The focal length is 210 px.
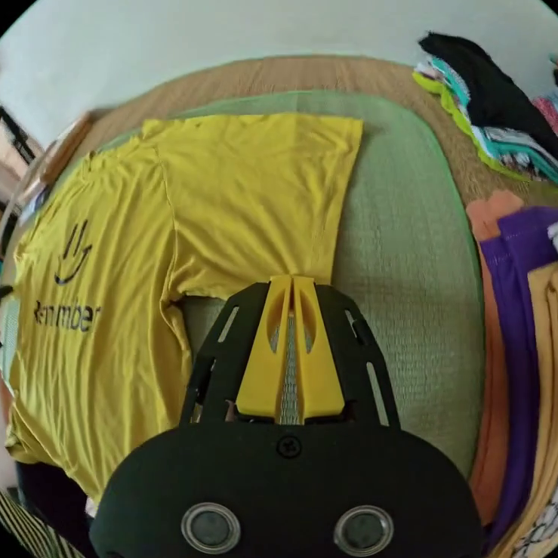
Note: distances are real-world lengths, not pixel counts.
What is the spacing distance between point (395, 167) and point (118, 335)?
40.4 cm

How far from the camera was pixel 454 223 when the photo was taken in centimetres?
18.4

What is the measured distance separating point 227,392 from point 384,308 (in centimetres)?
16.1

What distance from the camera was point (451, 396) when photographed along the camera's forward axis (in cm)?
13.8

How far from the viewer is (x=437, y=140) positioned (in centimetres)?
22.5

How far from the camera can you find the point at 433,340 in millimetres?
158

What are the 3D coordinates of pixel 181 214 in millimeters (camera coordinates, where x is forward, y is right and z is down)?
(246, -124, -82)

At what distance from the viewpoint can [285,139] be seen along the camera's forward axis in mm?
255

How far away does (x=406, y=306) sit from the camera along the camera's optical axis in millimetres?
172

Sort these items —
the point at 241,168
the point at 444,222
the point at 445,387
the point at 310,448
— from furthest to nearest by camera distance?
the point at 241,168
the point at 444,222
the point at 445,387
the point at 310,448

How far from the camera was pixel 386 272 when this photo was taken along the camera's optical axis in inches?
7.26

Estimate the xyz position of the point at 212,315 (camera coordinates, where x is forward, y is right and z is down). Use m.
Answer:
(0.206, -0.068, 0.037)

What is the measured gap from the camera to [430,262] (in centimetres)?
17.9

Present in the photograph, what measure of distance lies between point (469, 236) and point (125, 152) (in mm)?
613

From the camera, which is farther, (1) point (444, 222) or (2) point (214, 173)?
(2) point (214, 173)

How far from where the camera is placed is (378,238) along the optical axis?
7.69 inches

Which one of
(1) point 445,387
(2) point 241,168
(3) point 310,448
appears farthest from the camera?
(2) point 241,168

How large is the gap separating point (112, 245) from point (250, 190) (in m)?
0.224

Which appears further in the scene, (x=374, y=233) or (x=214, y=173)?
(x=214, y=173)

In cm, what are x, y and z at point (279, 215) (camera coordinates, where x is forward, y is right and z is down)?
(22.0, 0.0, -6.8)

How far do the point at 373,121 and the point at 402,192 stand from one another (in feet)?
0.482

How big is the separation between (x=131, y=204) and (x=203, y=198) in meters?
0.141

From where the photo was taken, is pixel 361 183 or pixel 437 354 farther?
pixel 361 183
